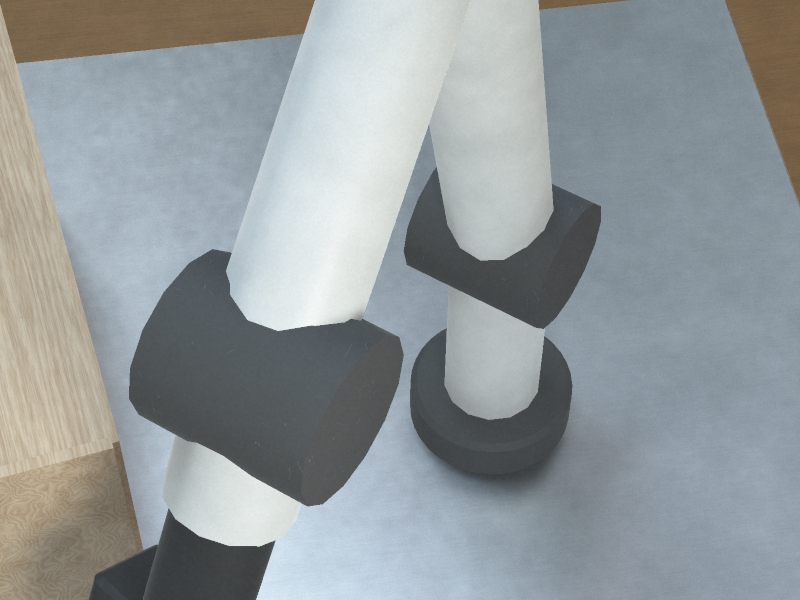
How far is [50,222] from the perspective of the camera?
3.156 feet

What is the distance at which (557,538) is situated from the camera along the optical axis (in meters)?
1.160

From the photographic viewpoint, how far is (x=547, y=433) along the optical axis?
3.836 ft

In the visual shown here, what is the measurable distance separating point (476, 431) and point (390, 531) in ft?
0.274

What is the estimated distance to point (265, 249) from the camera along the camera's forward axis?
748 mm

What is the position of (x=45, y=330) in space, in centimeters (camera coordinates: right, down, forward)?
(-17.8, 1.5, 92.1)

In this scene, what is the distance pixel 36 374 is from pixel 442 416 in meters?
0.340

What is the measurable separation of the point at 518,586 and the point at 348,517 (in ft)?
0.384

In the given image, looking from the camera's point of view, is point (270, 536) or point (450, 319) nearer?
point (270, 536)

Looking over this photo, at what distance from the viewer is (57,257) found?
3.111ft

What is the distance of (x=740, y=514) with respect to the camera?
1.171 m

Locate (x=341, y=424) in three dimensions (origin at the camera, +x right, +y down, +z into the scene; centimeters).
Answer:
(-2.4, 5.1, 75.5)

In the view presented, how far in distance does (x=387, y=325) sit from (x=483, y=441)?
135 mm

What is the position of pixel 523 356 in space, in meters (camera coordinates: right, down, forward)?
(0.076, 0.035, 1.123)

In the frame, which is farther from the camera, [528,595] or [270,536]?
[528,595]

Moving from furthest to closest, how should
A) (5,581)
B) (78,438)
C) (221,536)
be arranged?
(5,581), (78,438), (221,536)

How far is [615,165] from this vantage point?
1345 mm

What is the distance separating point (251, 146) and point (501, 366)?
32.6 centimetres

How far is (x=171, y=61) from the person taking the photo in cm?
140.6

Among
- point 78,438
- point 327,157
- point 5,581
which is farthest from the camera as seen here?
point 5,581

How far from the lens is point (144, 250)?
129.6cm

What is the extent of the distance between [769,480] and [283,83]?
47.8 centimetres
